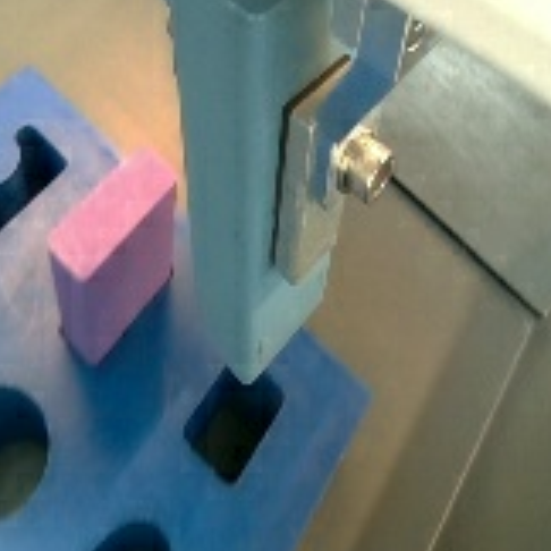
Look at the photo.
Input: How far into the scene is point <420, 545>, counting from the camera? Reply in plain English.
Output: I'd say 275 mm.
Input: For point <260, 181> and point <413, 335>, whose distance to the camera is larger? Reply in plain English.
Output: My answer is point <413, 335>.
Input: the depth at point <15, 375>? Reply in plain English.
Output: About 213 mm.
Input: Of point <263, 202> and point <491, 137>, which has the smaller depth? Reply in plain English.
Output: Point <263, 202>.
